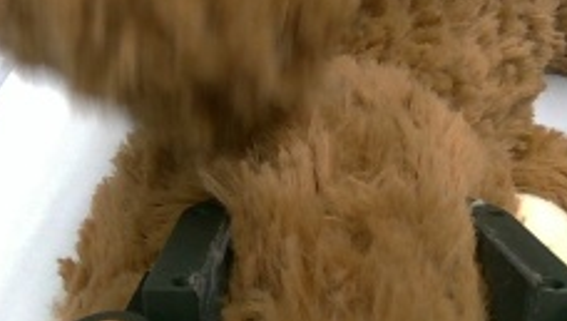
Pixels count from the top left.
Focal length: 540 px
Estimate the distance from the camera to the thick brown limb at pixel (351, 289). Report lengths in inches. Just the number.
3.1
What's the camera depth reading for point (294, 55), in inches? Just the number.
3.9
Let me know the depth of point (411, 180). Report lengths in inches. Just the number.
3.6
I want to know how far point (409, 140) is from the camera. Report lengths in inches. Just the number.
3.8
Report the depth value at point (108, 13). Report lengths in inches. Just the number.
3.5
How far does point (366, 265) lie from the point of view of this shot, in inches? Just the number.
3.2
